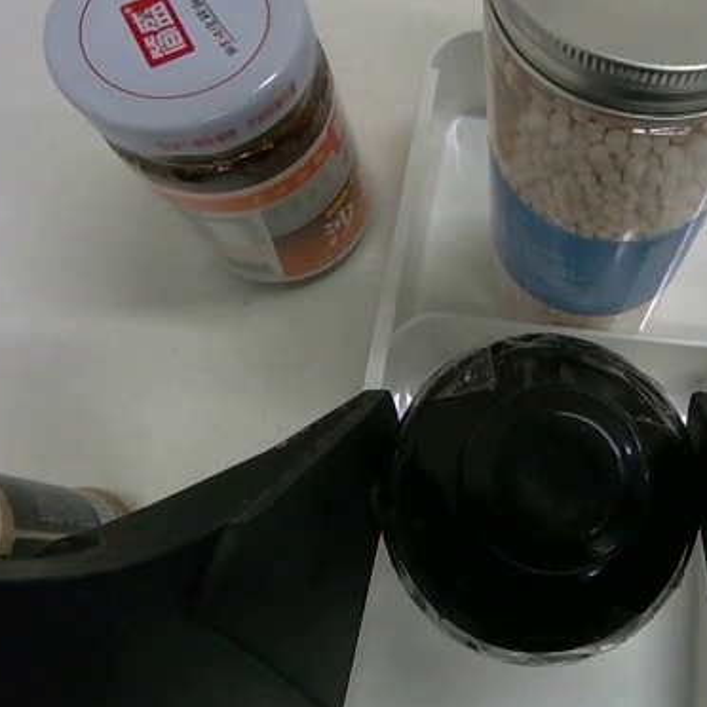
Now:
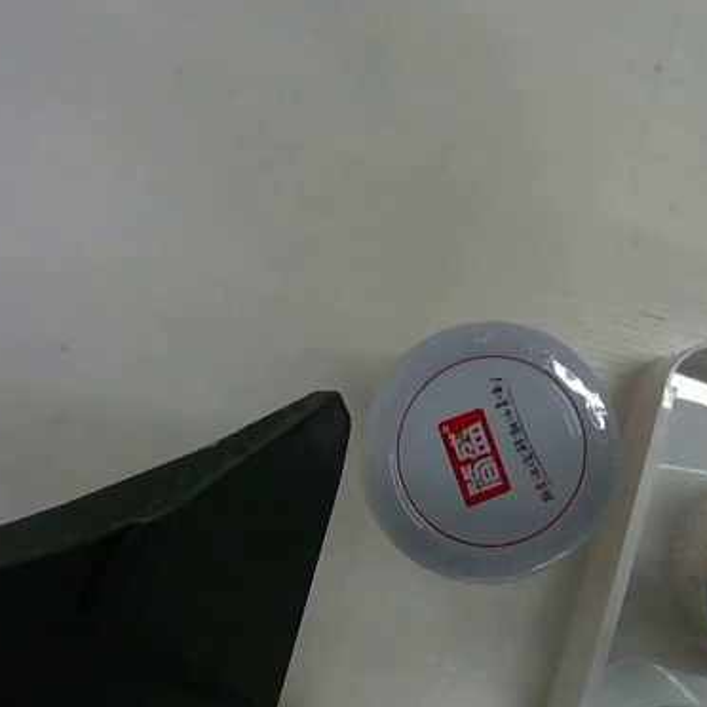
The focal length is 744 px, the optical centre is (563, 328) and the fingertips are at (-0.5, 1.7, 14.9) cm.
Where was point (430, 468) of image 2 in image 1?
[112, 41]
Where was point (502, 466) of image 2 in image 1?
[185, 33]
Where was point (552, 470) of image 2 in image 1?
[235, 30]
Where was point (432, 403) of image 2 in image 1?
out of view
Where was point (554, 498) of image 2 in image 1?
[238, 52]
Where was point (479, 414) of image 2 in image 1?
out of view
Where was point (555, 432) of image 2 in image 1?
[237, 1]
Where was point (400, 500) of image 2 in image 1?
[82, 69]
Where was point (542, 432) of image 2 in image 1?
[225, 3]
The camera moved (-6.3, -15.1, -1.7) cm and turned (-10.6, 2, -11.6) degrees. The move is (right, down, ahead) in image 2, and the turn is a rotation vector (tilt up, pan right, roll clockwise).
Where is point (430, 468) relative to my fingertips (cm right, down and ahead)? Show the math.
Match in image 1: (112, 41)
Lens distortion: small
Without the rotation = (112, 41) rotated by (10.6, -2, 11.6) degrees = (115, -243)
Shift in y = -243 - 468 = -711 px
Pixels from centre = -243 - 328 = -571 px
Depth = (focal length * move down - pixels from centre * move ahead) / shift = (744 * (-15.1) - (-571) * (-1.7)) / (-711) = (-11234.4 - 970.7) / (-711) = -12205.1 / (-711) = 17.2 cm
Right of the camera = (x - centre x) * depth / focal length = (430 - 563) * 17.2 / 744 = -3.1 cm
Down from the camera = (y - centre y) * depth / focal length = (468 - 328) * 17.2 / 744 = 3.2 cm
Offset = (right, down, depth) - fingertips = (-3.1, 3.2, 17.2) - (-0.5, 1.7, 14.9) = (-2.6, 1.5, 2.3) cm
Between the fingers? no
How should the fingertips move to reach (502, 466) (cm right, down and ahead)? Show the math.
Match in image 1: (185, 33)
Lens distortion: small
Without the rotation = (185, 33) rotated by (10.6, -2, 11.6) degrees = (199, -234)
Shift in y = -234 - 466 = -700 px
Pixels from centre = -234 - 328 = -562 px
Depth = (focal length * move down - pixels from centre * move ahead) / shift = (744 * (-15.1) - (-562) * (-1.7)) / (-700) = (-11234.4 - 955.4) / (-700) = -12189.8 / (-700) = 17.4 cm
Right of the camera = (x - centre x) * depth / focal length = (502 - 563) * 17.4 / 744 = -1.4 cm
Down from the camera = (y - centre y) * depth / focal length = (466 - 328) * 17.4 / 744 = 3.2 cm
Offset = (right, down, depth) - fingertips = (-1.4, 3.2, 17.4) - (-0.5, 1.7, 14.9) = (-0.9, 1.5, 2.5) cm
Between the fingers? no
